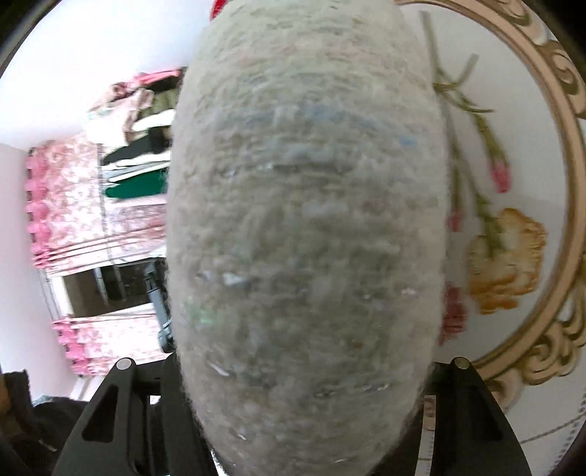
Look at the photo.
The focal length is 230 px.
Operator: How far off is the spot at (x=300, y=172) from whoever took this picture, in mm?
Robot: It's roughly 42mm from the lens.
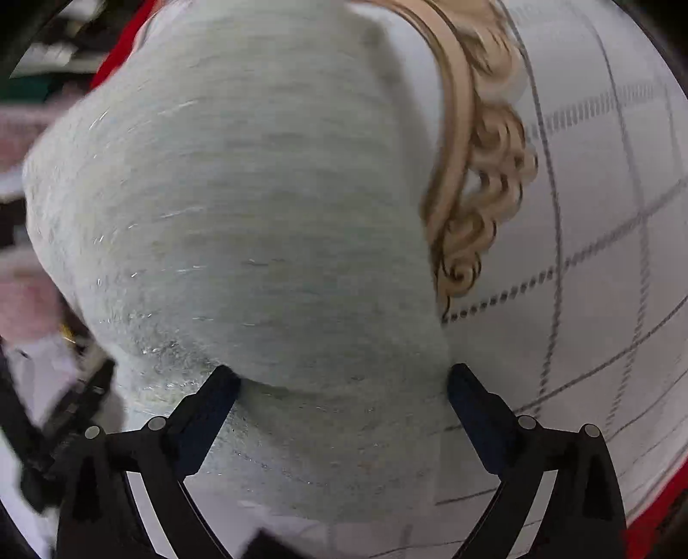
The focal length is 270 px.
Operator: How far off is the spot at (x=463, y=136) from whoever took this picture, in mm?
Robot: It's roughly 76mm from the lens.
